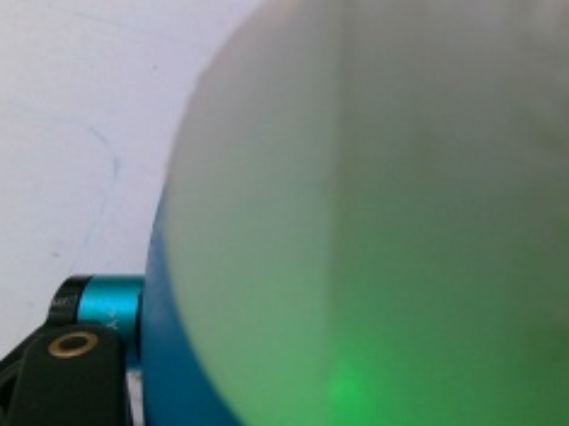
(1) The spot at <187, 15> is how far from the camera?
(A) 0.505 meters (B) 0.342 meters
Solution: (B)
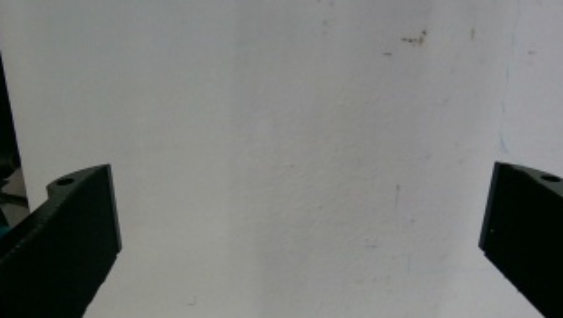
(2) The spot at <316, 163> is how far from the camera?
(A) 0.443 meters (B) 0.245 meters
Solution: (B)
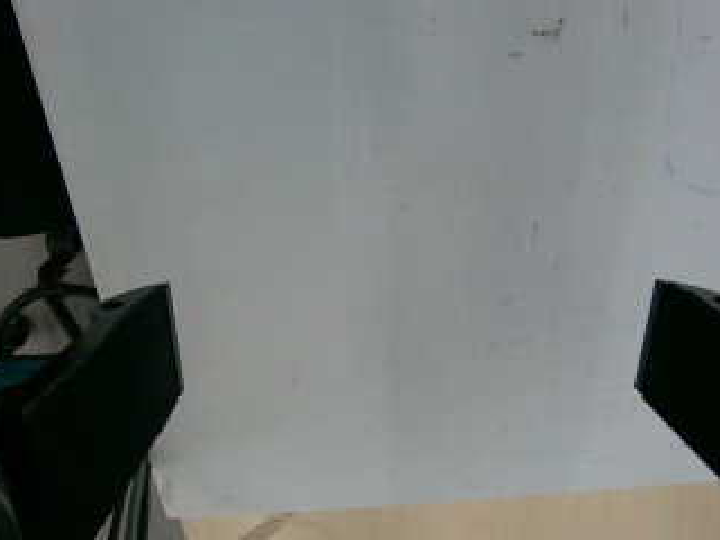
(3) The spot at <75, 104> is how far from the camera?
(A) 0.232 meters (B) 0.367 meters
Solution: (A)
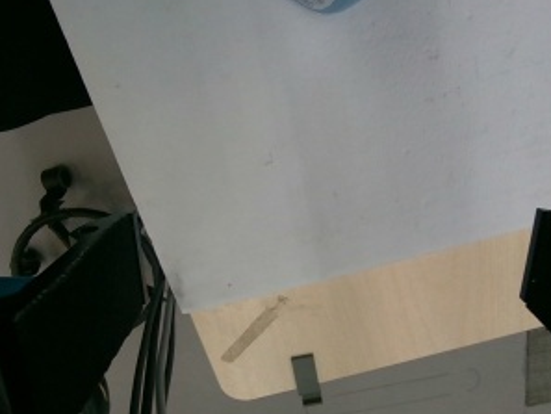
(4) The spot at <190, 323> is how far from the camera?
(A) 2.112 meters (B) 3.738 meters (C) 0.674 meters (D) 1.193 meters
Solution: (D)
